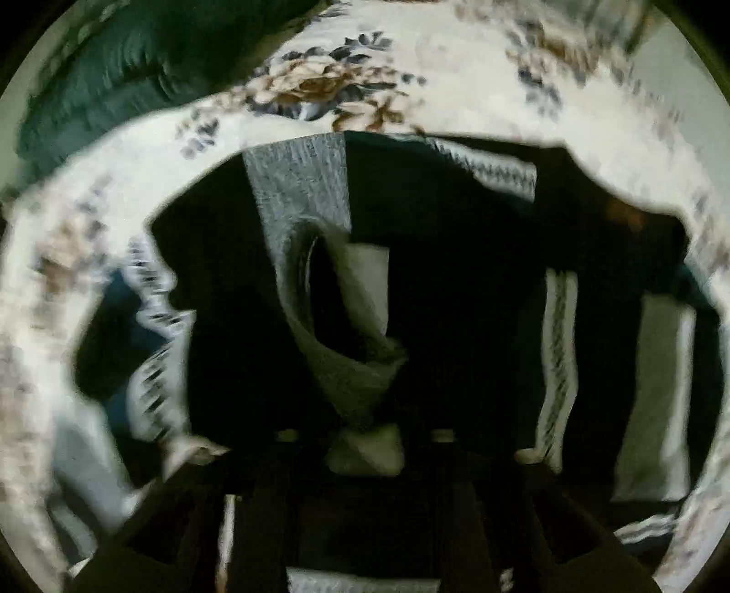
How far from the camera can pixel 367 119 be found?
114 millimetres

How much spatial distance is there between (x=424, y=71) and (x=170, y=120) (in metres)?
0.17

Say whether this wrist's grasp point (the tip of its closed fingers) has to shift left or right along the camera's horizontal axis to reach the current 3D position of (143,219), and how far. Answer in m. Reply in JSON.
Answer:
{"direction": "left", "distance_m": 0.118}

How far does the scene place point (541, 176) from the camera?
104mm

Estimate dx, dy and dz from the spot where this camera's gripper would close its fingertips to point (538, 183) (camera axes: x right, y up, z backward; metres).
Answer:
(0.081, 0.095, 0.025)

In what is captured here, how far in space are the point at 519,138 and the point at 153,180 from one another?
202 mm

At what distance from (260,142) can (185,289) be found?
3.10 inches

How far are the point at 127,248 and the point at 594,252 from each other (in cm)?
23.3

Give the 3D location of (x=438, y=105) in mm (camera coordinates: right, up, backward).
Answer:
(39, 106, -114)

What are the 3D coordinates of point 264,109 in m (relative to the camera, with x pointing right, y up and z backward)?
(-0.054, 0.109, -0.119)

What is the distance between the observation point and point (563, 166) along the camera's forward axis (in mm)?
104

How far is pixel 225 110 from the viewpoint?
4.82 inches

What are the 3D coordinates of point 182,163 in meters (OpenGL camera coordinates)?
(-0.100, 0.080, -0.116)

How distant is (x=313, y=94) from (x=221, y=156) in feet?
0.20

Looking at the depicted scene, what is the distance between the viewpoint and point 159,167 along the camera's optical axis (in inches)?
4.63

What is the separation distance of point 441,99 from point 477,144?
0.120ft

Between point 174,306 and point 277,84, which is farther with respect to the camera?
point 277,84

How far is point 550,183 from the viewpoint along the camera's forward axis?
4.07 inches

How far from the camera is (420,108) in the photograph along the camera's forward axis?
0.11 metres

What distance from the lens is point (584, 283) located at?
0.311 ft

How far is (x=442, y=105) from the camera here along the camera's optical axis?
0.11 metres

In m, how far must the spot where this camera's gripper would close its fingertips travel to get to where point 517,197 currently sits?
0.11
